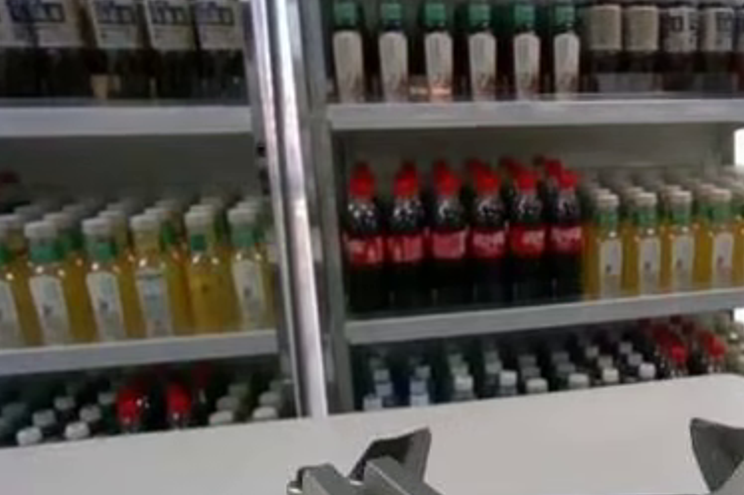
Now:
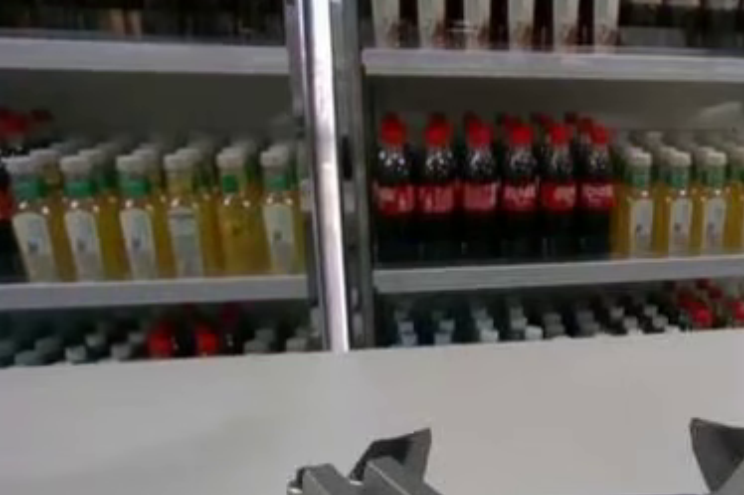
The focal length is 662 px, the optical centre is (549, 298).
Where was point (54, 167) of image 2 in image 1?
[18, 233]
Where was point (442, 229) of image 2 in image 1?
[413, 278]
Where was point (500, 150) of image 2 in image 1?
[468, 197]
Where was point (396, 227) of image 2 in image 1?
[367, 278]
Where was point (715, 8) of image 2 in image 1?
[674, 52]
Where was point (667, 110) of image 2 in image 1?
[633, 150]
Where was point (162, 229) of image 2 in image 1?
[129, 290]
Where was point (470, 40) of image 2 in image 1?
[434, 92]
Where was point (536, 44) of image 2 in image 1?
[499, 93]
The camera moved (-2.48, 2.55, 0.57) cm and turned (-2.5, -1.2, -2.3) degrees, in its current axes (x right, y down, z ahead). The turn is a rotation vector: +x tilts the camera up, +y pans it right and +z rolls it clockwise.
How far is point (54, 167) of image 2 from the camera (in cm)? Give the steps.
Same point in image 1: (18, 233)
Lens distortion: small
Without the rotation = (18, 233) rotated by (2.5, 1.2, 2.3) degrees = (41, 184)
Shift in y = 184 - 167 = 17 px
Pixels from centre = 184 - 298 = -114 px
Depth = (focal length * move down - pixels from centre * move ahead) / shift = (662 * 2.55 - (-114) * 0.57) / 17 = (1688.1 - (-64.98)) / 17 = 1753.08 / 17 = 103.1 cm
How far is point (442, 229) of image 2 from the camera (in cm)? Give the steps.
Same point in image 1: (413, 278)
Lens distortion: small
Without the rotation = (413, 278) rotated by (2.5, 1.2, 2.3) degrees = (429, 244)
Shift in y = 244 - 229 = 15 px
Pixels from centre = 244 - 298 = -54 px
Depth = (focal length * move down - pixels from centre * move ahead) / shift = (662 * 2.55 - (-54) * 0.57) / 15 = (1688.1 - (-30.78)) / 15 = 1718.88 / 15 = 114.6 cm
